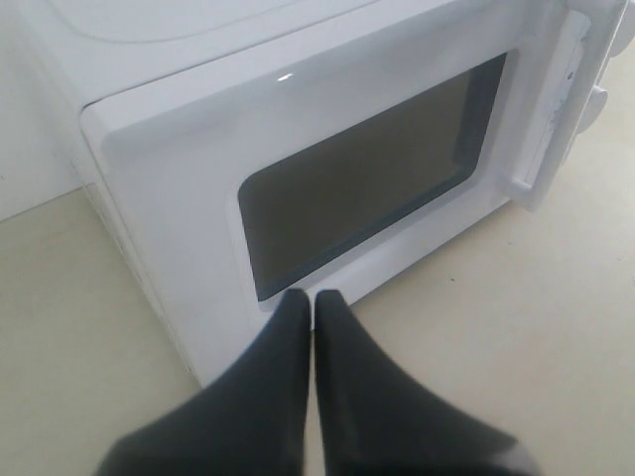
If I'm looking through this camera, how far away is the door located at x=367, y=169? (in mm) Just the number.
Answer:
336
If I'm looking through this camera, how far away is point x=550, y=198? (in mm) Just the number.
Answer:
545
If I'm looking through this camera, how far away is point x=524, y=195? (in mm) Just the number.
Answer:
454
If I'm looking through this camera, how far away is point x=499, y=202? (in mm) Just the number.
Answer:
512
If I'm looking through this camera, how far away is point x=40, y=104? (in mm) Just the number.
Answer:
501
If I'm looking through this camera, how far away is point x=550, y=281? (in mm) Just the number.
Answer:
464
